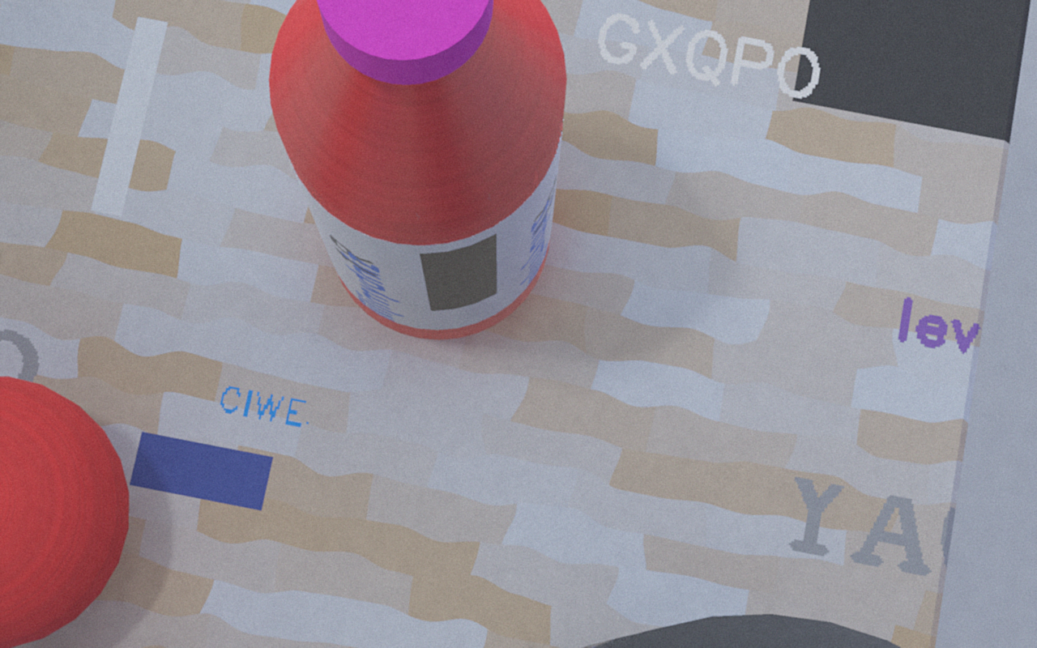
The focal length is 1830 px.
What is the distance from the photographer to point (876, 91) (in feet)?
1.62

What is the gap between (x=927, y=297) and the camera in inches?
18.99

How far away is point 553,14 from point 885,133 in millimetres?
95

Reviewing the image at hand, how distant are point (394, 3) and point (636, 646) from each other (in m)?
0.12

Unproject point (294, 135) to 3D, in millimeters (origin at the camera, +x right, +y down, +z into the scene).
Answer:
(-43, -36, 351)

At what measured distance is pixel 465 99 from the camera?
1.080 ft

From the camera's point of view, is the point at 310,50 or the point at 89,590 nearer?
the point at 310,50

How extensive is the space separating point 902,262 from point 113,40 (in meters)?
0.22

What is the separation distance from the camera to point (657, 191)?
487mm

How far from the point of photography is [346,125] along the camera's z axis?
13.23 inches

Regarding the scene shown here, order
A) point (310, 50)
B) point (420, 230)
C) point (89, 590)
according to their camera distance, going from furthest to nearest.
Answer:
point (89, 590), point (420, 230), point (310, 50)

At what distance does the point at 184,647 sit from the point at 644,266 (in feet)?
0.51

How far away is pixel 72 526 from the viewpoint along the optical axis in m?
0.42

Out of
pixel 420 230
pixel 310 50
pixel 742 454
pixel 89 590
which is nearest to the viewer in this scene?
pixel 310 50

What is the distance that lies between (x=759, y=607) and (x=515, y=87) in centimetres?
18.3

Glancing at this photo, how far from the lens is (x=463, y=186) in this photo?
1.139 ft

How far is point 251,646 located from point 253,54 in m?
0.16

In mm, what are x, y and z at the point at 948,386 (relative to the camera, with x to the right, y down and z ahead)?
(112, 16, 478)

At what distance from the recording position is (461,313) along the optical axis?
447 mm

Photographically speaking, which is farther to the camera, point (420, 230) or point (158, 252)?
point (158, 252)

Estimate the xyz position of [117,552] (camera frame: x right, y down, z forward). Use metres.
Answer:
(-0.096, 0.055, 0.437)

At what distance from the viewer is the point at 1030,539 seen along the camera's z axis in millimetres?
1157

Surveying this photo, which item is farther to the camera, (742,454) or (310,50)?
(742,454)
